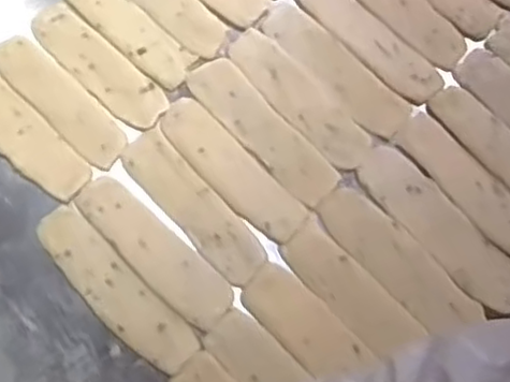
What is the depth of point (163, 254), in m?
0.756
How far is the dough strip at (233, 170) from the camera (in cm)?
79.3
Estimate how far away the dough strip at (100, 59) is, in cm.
84.3
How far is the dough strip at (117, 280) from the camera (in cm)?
74.7
